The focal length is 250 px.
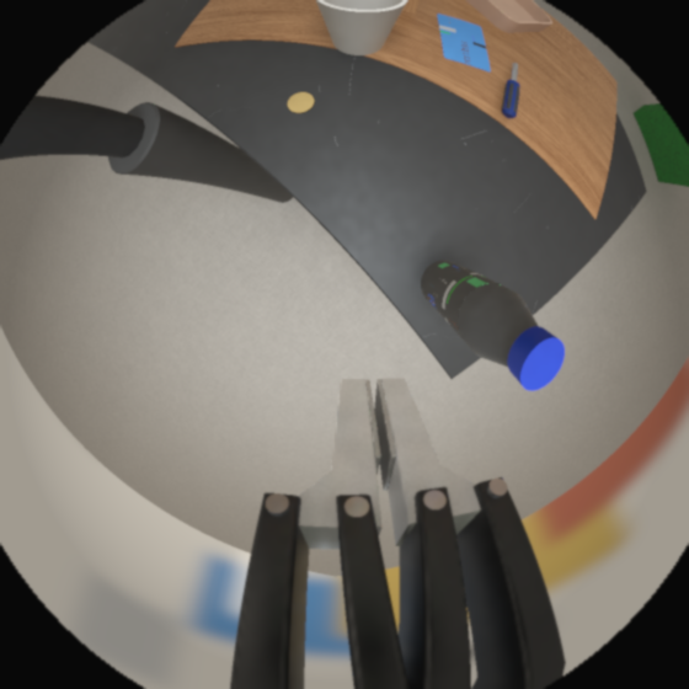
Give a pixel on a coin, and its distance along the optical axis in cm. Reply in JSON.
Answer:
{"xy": [300, 102], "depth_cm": 14.5}

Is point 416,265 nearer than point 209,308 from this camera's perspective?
Yes

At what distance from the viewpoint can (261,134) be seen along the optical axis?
16.1 cm

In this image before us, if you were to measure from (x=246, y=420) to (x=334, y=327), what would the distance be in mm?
764

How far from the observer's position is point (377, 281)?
0.229 meters

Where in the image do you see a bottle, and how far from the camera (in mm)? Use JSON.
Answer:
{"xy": [493, 322], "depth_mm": 116}

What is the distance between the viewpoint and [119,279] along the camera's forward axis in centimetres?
89.4

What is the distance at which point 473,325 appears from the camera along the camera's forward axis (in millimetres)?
129

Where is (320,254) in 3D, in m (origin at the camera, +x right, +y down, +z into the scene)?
(-0.090, -0.338, 0.878)

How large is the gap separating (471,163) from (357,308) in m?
0.811

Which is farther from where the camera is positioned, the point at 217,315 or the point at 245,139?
the point at 217,315

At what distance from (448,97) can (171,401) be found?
68.32 inches

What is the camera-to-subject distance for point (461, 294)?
0.147 metres

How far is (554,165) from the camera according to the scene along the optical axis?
15.1 centimetres

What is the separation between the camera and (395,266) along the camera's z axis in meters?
0.222

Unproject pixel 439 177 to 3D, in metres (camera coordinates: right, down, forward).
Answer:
(0.088, -0.153, 0.180)

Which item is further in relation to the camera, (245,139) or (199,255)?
(199,255)

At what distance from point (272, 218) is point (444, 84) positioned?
2.647 ft

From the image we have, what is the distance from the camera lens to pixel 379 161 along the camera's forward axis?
17.6 cm
